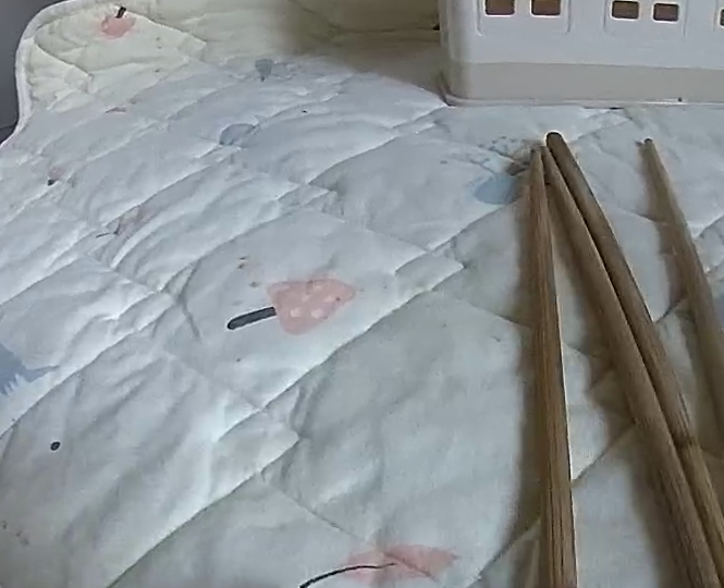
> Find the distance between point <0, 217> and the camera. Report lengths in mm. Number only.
313
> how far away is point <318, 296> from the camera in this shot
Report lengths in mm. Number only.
207
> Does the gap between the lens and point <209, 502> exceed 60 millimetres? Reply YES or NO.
YES
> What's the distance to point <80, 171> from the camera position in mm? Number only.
339
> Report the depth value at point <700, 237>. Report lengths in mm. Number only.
216
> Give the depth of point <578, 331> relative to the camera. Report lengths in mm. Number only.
181
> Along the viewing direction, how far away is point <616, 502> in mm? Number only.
134
